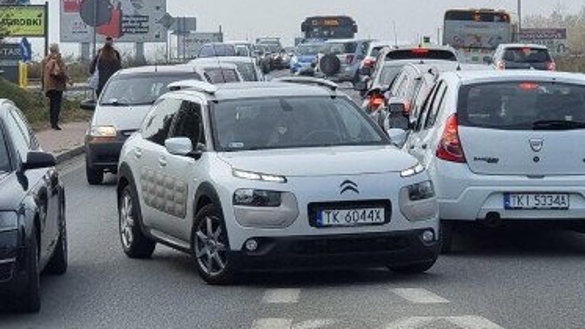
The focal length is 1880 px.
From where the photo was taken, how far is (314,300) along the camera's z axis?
1245 cm

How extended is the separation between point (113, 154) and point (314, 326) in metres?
14.2

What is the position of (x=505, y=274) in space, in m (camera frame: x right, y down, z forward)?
(1.58, 0.82, 13.93)

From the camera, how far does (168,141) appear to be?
46.5 ft

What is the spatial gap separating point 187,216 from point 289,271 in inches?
34.9

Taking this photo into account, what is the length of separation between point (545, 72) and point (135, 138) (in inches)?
139

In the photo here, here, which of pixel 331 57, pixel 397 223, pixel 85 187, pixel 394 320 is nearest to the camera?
pixel 394 320

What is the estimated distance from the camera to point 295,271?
14.3m

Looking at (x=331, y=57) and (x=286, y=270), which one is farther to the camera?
(x=331, y=57)

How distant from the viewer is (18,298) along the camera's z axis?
1193 centimetres

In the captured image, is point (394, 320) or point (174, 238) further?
point (174, 238)

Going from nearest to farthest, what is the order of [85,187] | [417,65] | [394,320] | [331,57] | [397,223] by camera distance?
[394,320] < [397,223] < [417,65] < [85,187] < [331,57]

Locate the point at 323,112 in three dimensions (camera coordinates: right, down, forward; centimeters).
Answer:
(24, -41, 1456)

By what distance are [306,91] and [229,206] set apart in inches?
75.4

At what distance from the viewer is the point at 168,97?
15.8 m

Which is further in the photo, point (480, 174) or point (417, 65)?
point (417, 65)

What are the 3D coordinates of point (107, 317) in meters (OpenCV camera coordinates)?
(-1.16, 0.96, 11.87)

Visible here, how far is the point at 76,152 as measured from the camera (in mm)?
31068

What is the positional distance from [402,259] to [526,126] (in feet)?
7.80

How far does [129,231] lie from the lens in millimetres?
15685

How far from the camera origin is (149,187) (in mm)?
15099

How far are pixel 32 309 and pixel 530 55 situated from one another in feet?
147

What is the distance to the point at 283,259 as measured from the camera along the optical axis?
13.1m
